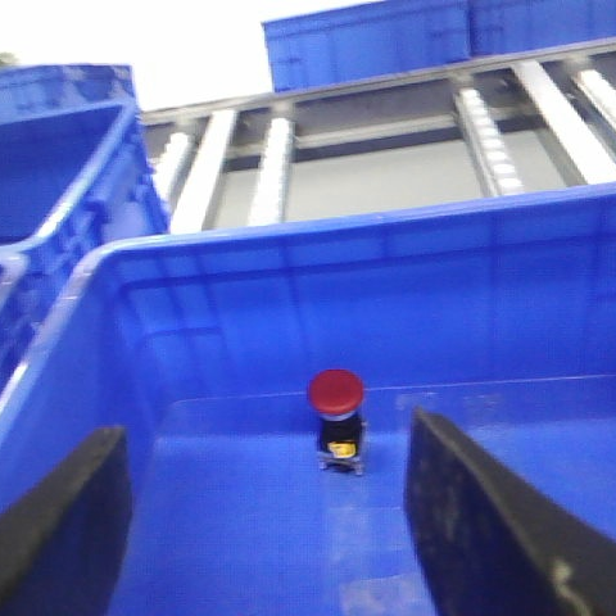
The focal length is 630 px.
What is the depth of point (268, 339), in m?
0.50
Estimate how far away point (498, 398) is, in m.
0.49
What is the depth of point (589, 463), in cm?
43.0
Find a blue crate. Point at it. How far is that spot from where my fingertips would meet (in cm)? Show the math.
Where the fingertips would meet: at (270, 466), depth ~ 11.7 cm
Blue crate: at (374, 39), depth ~ 135.5 cm
Ahead = object depth - fingertip depth = 135.5 - 11.7 = 123.8 cm
Right of the fingertips ~ 25.3 cm
Down from the fingertips ~ -57.4 cm
Total distance = sqrt(ahead**2 + right**2 + down**2) = sqrt(123.8**2 + 25.3**2 + (-57.4)**2) = 138.8 cm
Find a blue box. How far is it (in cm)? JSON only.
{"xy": [507, 315], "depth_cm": 45.5}
